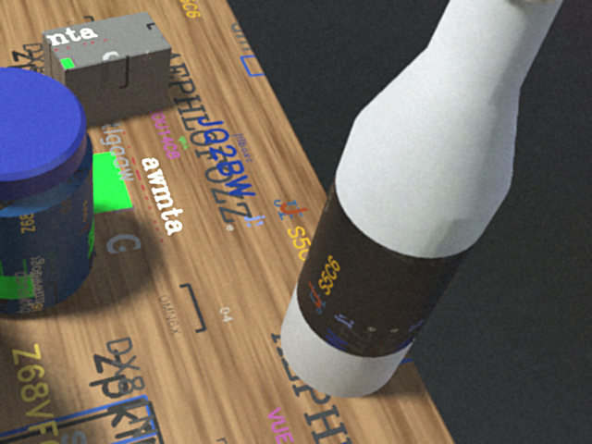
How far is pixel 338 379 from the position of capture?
0.351 m

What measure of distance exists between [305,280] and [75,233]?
10.1 cm

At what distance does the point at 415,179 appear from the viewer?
0.253 metres

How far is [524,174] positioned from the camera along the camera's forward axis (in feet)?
4.594

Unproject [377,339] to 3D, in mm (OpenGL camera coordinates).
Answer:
(34, -49, -322)

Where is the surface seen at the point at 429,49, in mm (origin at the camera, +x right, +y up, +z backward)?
(42, 54, -242)

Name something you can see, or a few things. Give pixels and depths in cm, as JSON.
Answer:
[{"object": "box", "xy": [111, 66], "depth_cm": 41.1}]

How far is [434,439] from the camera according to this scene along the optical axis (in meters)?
0.360

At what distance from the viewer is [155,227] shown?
0.404 metres

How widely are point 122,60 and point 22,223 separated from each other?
140mm

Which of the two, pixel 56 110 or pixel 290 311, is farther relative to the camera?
pixel 290 311

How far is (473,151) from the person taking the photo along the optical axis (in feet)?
0.808

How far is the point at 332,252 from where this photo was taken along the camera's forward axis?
300mm

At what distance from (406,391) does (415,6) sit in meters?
1.411

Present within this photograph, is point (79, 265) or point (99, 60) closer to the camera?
point (79, 265)

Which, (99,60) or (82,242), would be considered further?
(99,60)

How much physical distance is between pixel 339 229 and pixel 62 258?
12.7 cm

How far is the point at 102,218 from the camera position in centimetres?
40.1
